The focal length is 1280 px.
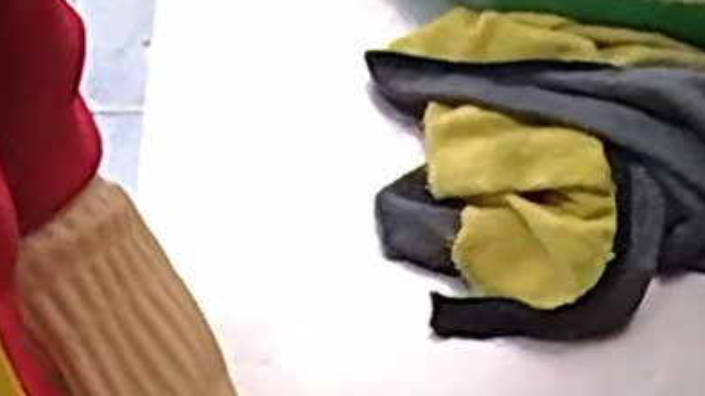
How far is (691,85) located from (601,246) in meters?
0.09

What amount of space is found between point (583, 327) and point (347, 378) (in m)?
0.11

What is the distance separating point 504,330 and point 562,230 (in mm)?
52

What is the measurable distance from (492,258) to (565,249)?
0.03 meters

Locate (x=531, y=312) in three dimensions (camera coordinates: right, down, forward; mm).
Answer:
(80, 51, 569)

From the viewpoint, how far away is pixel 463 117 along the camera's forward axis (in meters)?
0.60

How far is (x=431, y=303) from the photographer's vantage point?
58.7 cm

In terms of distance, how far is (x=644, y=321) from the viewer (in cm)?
58.4

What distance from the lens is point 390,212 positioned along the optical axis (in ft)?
1.93

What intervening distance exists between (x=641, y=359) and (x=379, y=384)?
0.12m

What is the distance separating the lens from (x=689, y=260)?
57.9 centimetres

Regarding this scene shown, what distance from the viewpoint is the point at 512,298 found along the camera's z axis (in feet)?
1.87

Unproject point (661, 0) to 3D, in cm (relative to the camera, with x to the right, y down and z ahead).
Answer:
(14.5, -9.3, 60.1)

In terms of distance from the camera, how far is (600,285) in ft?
1.84

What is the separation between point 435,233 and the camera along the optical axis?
1.910 feet

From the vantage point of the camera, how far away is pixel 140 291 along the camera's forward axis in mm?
426

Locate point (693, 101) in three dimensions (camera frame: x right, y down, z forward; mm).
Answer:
(156, -44, 581)

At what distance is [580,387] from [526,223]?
0.08 m
